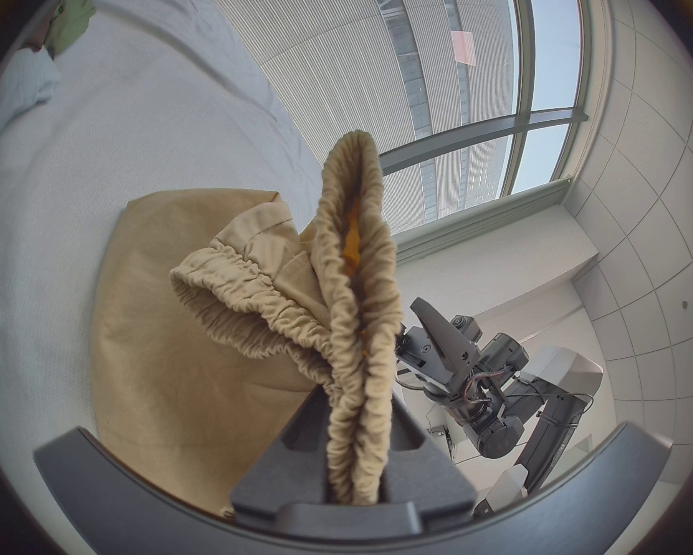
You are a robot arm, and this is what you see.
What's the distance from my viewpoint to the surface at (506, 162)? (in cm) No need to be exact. approximately 134 cm
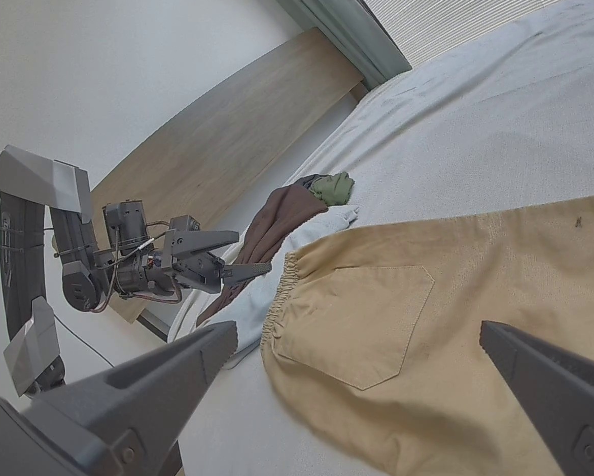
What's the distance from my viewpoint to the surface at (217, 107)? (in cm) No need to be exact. approximately 96 cm
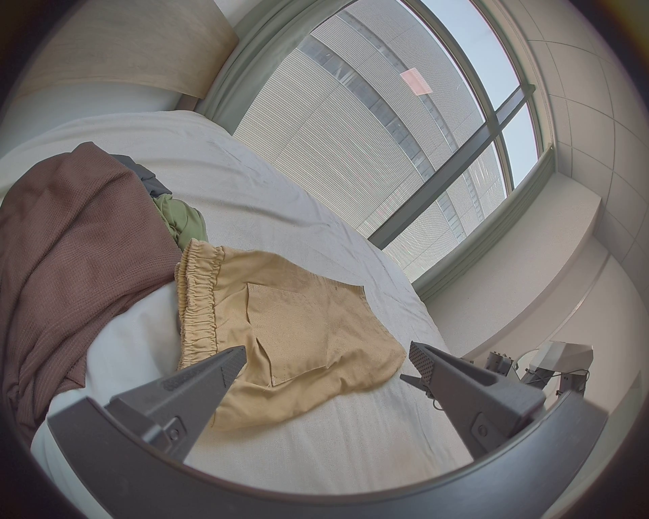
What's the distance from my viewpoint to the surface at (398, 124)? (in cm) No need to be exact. approximately 99 cm
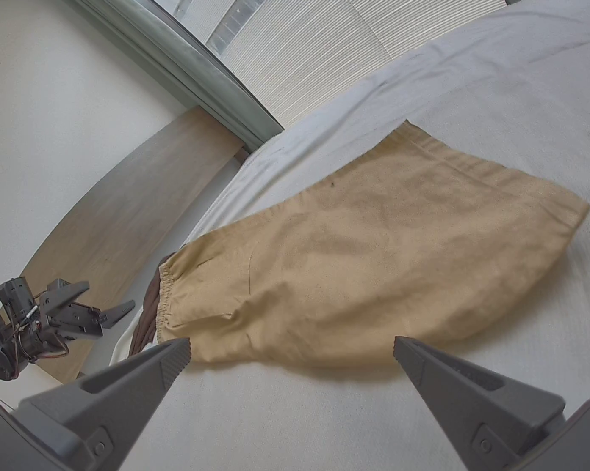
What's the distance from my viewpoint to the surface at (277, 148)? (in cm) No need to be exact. approximately 89 cm
